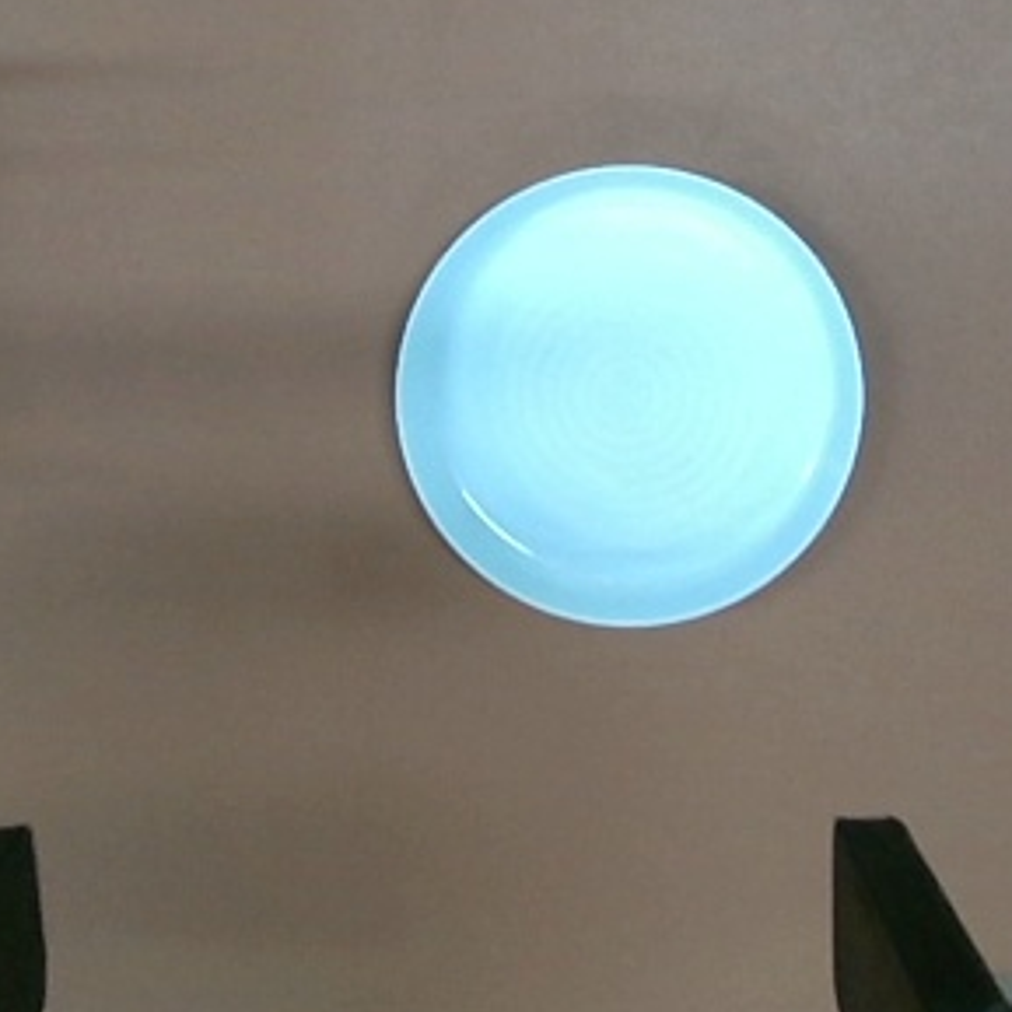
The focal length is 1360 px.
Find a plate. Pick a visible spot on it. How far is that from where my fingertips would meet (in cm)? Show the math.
Where the fingertips would meet: pixel (437, 849), depth ≈ 16.4 cm
Plate: pixel (632, 351), depth ≈ 54.8 cm
Forward = object depth − fingertip depth = 54.8 − 16.4 = 38.4 cm
Right of the fingertips ≈ 5.3 cm
Down from the fingertips ≈ -6.1 cm
Total distance = √(forward² + right² + down²) = √(38.4² + 5.3² + (-6.1)²) = 39.2 cm
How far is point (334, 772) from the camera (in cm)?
58.0
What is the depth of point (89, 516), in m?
0.57
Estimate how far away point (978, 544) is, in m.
0.55
